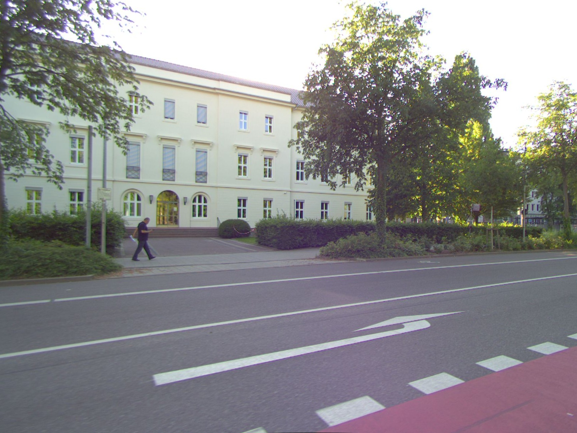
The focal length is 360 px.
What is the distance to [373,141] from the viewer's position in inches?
585

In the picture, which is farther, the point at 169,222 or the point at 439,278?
the point at 169,222

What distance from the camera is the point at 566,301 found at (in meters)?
6.36

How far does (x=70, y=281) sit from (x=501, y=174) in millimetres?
20507

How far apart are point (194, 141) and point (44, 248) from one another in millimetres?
23582

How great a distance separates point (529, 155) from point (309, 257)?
20546mm

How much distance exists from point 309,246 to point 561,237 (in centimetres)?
1854

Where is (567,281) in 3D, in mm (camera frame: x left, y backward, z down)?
(-7059, -8490, 1578)

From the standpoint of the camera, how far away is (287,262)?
13476mm

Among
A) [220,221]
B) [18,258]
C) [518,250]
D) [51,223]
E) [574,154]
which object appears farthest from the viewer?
[220,221]

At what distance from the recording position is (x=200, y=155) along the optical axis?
33.2 metres

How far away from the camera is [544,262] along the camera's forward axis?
12653mm

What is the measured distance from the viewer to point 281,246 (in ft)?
66.7

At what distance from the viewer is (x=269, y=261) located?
13679 millimetres

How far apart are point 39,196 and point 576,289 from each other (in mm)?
32494

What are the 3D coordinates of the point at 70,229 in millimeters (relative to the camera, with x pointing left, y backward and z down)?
(8898, -15239, 528)

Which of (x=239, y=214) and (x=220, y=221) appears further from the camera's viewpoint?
(x=239, y=214)

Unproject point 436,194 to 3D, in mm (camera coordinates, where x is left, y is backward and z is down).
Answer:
(-11778, -27386, -1689)

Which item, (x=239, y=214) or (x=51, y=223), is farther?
(x=239, y=214)

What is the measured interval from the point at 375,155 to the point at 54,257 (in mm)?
13022

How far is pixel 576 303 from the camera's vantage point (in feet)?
20.6

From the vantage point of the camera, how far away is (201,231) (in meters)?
30.1

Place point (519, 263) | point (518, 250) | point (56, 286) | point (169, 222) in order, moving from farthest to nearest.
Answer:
point (169, 222) → point (518, 250) → point (519, 263) → point (56, 286)
